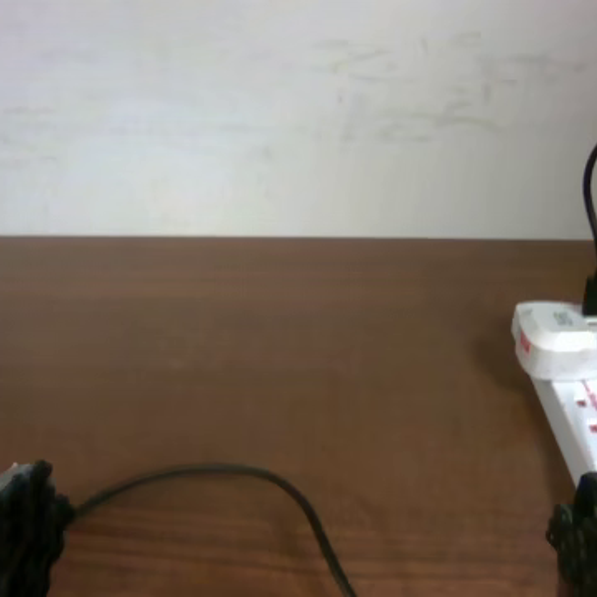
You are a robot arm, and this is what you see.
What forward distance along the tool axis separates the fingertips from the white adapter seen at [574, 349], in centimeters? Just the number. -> 22.3
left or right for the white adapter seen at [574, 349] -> right
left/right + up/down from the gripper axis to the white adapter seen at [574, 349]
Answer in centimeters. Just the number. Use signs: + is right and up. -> (16.1, -9.9)
